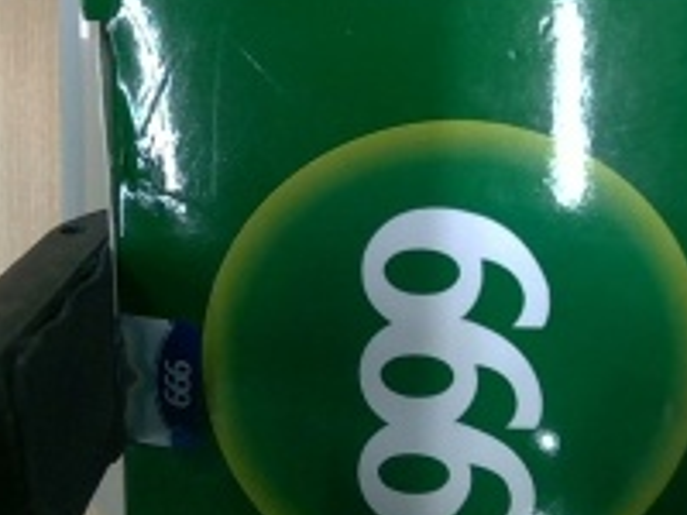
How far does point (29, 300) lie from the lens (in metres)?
0.073

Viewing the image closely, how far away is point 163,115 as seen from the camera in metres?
0.077

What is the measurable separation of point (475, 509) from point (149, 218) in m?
0.048

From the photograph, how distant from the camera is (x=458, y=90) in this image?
73mm

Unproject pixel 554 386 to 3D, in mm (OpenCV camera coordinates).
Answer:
(22, 14, 80)

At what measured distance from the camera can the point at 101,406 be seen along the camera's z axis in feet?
0.269

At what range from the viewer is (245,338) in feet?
0.268

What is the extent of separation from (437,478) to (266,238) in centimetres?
3.2

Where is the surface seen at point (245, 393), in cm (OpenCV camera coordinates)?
(-1.1, 1.5, 8.3)

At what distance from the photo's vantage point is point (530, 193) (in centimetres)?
7.5

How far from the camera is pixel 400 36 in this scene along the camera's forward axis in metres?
0.072

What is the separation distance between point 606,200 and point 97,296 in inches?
2.12

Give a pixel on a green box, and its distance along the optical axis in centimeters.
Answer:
(465, 286), 7.7 centimeters

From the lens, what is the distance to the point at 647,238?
76mm

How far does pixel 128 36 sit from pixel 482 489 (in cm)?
6.1
